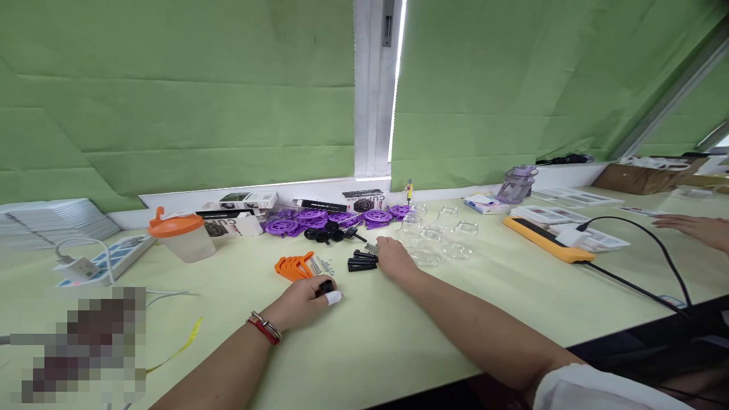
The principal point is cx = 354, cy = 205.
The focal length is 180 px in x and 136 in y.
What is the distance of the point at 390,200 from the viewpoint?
73.8 centimetres

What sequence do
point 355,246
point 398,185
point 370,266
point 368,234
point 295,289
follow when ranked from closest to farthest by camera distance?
1. point 295,289
2. point 370,266
3. point 355,246
4. point 368,234
5. point 398,185

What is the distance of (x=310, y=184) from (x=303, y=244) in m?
0.27

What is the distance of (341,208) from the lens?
2.055 ft

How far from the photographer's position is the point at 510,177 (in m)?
0.76

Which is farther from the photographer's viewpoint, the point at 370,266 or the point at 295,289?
the point at 370,266

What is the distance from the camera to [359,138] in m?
0.67

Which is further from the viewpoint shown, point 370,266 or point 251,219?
point 251,219

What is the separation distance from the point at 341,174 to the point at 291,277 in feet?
1.48

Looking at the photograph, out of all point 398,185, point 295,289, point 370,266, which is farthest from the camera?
point 398,185

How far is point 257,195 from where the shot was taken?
0.57 metres

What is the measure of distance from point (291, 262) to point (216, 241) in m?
0.28

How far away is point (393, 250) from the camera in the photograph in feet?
1.20

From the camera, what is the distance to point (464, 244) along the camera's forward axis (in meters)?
0.47

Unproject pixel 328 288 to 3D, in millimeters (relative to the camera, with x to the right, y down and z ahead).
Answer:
(-44, 191, 314)

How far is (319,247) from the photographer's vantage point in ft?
1.61

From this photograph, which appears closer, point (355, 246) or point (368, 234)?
point (355, 246)

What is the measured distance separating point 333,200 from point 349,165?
175 millimetres

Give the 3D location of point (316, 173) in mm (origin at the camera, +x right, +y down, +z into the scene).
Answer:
(-134, -148, 645)

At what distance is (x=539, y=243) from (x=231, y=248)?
0.82m

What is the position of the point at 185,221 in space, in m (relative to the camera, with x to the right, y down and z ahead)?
(-0.378, 0.049, 0.409)

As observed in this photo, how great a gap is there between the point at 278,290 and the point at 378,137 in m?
0.68

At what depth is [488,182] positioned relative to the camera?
0.80 metres
